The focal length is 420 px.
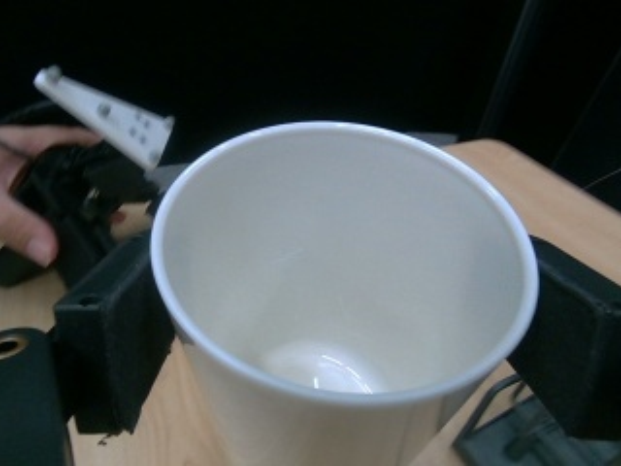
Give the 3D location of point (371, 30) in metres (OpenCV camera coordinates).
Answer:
(0.167, -0.559, 1.169)

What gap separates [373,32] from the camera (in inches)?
46.26

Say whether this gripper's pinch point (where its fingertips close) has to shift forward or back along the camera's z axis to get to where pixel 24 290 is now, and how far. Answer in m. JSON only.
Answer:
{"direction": "forward", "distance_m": 0.181}

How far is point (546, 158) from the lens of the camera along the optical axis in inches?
49.73

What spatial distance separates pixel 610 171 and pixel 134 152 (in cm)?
141.4

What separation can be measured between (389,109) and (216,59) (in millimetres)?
579

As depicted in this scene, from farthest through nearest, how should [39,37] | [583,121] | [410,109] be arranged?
[410,109], [583,121], [39,37]

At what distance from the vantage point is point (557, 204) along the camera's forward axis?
0.465m

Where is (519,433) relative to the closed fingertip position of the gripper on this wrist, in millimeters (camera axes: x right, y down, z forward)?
(106, 98, 113)

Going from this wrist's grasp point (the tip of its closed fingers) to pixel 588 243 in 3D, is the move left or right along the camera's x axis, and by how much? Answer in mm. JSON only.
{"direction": "right", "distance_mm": 263}

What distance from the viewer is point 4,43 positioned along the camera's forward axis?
84.4cm

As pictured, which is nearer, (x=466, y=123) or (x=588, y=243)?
(x=588, y=243)

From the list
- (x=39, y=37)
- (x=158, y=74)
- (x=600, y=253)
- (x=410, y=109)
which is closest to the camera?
(x=600, y=253)

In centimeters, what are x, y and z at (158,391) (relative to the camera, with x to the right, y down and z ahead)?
(-9.2, 9.5, 24.8)

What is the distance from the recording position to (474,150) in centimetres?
54.7

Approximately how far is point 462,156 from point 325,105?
2.629ft

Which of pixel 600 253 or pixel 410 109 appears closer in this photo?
pixel 600 253

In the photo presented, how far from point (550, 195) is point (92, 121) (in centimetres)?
46.2

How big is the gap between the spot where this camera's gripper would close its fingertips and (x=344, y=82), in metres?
1.216

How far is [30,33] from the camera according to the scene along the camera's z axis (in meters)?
0.850

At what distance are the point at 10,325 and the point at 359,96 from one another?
1.178m

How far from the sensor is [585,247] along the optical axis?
410 mm

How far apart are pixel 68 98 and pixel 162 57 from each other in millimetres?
878

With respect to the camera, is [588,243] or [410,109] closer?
[588,243]

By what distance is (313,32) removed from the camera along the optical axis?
110.8 cm

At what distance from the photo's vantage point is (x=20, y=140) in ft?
0.776

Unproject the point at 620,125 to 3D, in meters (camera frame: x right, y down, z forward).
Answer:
(0.825, -0.288, 1.167)
